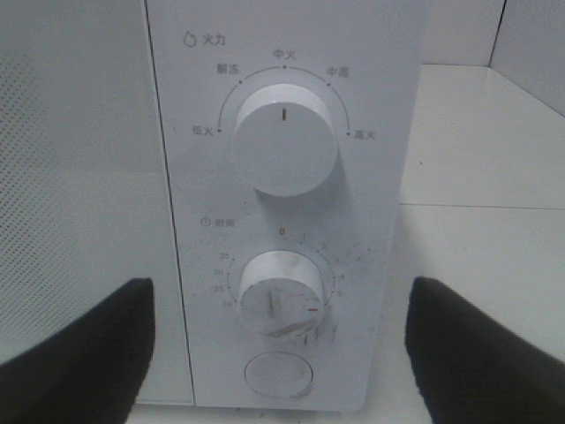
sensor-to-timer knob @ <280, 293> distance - 18.3 cm.
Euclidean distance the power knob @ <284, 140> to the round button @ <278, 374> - 14.0 cm.
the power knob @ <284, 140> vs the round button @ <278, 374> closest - The power knob.
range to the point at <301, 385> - 23.7 cm.
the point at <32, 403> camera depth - 6.3 cm.
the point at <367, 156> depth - 17.0 cm.
